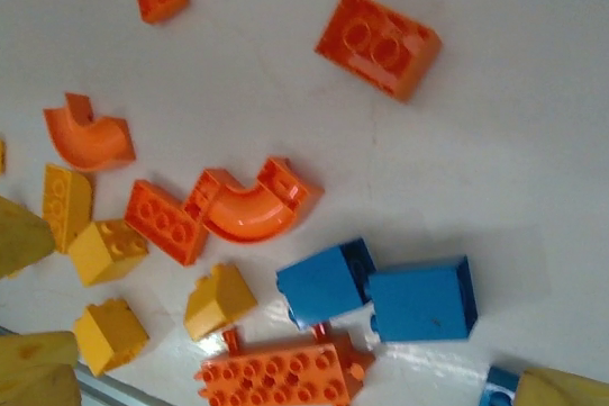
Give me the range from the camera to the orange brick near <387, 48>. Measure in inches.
7.8
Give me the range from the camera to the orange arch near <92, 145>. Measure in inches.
12.3
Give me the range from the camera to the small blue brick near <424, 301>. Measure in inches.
7.4
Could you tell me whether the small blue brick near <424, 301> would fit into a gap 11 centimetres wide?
yep
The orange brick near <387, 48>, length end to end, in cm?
5.0
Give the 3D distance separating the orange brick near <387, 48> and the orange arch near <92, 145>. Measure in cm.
21.9
